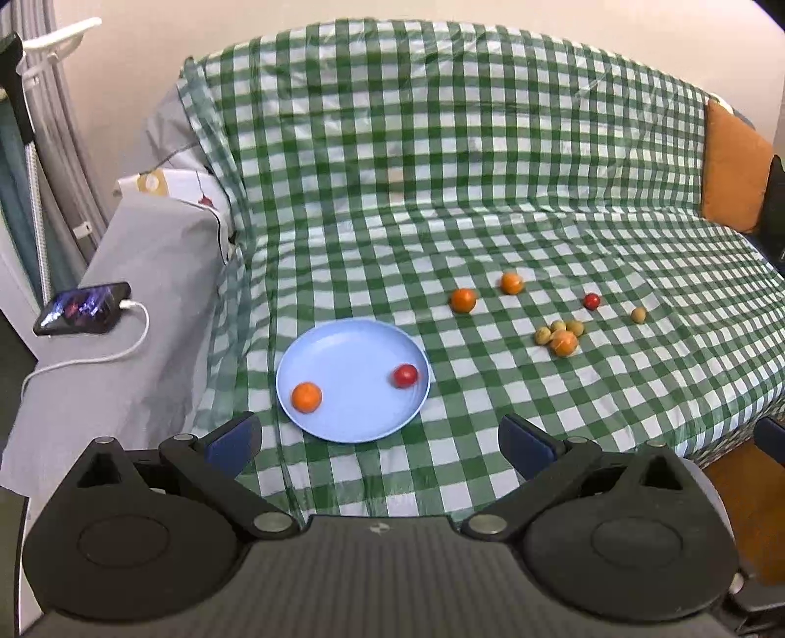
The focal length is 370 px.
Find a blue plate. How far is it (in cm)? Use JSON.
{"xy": [314, 422], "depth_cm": 42.5}
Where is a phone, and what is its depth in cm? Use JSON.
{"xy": [84, 308], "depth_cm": 33.3}
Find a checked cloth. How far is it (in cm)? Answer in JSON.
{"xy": [442, 172], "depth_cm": 73.3}
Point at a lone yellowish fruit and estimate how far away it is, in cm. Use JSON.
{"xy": [638, 314], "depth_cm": 52.4}
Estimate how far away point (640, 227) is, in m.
0.738
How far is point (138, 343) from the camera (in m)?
0.325
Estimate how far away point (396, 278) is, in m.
0.620
